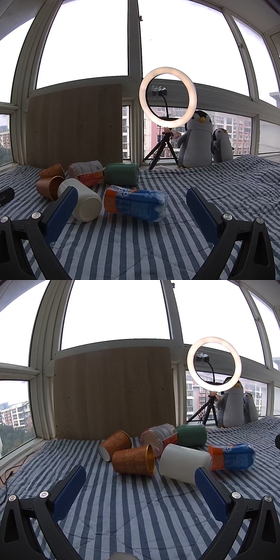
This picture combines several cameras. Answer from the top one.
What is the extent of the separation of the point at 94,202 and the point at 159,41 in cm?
88.1

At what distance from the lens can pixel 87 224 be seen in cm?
21.5

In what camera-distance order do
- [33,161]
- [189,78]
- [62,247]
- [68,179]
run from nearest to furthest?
[62,247] < [68,179] < [189,78] < [33,161]

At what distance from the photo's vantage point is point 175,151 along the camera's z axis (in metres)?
0.652

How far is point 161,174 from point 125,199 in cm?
29.3

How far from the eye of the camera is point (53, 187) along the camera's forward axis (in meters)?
0.272

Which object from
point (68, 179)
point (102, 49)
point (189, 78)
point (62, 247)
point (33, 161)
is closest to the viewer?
point (62, 247)

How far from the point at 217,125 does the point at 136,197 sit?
732mm

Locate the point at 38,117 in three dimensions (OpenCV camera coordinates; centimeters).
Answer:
(-53.6, -13.5, 54.8)

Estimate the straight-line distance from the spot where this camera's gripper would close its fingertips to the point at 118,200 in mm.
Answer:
144

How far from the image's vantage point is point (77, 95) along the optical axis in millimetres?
565

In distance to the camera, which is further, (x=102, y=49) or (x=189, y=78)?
(x=102, y=49)

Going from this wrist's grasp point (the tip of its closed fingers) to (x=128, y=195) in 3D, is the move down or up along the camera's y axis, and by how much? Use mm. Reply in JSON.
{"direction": "down", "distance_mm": 64}

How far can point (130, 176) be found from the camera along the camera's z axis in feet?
1.321

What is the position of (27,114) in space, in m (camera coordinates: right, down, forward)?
(-0.633, -0.162, 0.543)

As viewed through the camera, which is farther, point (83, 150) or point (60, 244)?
point (83, 150)

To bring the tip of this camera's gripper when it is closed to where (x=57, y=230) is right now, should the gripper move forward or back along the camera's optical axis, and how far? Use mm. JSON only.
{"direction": "back", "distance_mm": 68}

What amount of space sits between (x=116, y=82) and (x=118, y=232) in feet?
2.020

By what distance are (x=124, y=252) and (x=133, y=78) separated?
0.670 m

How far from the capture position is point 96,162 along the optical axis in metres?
0.413

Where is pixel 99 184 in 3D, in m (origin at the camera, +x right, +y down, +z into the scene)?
(-0.135, 0.148, 0.412)

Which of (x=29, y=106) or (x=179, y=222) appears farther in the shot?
(x=29, y=106)

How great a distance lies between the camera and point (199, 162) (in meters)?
0.582

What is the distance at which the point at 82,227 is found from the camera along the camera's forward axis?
0.205 m

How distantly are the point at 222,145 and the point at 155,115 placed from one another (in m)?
0.402

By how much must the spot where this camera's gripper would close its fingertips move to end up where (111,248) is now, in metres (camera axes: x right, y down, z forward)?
(-0.037, 0.131, 0.033)

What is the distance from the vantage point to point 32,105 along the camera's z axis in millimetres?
546
